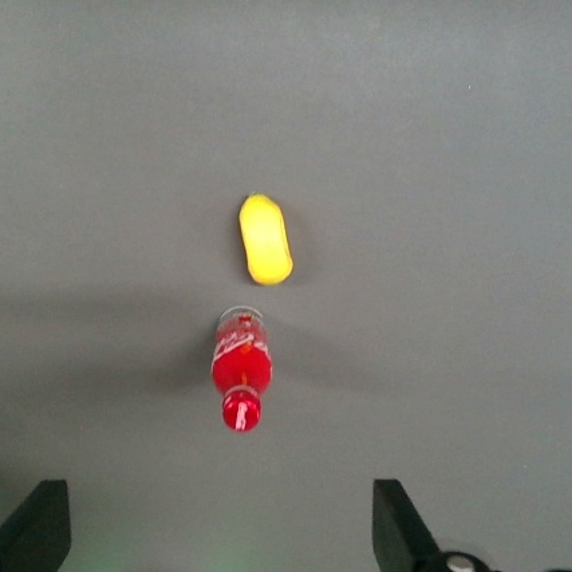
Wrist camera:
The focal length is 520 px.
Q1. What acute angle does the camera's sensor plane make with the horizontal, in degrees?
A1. 16

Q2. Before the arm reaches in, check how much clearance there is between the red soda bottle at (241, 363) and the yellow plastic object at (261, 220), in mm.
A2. 34

